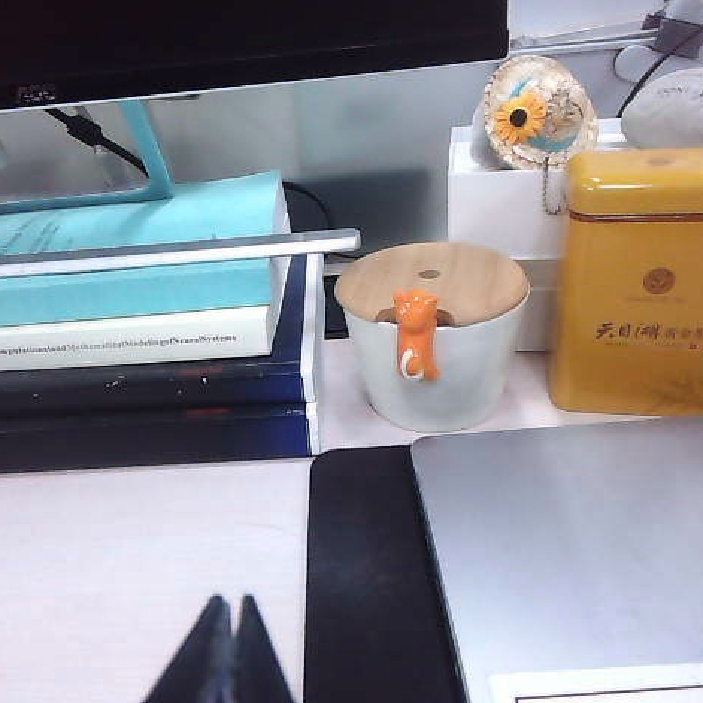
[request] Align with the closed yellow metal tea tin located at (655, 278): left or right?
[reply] right
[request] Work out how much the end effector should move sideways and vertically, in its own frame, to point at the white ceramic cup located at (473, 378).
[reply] right: 9.4 cm, down: 12.1 cm
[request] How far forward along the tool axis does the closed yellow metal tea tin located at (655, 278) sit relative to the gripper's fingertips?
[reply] roughly 24.8 cm
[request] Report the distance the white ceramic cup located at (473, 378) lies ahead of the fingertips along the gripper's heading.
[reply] roughly 23.4 cm
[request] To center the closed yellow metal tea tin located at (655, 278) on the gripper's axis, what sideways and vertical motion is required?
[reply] right: 17.9 cm, down: 6.8 cm
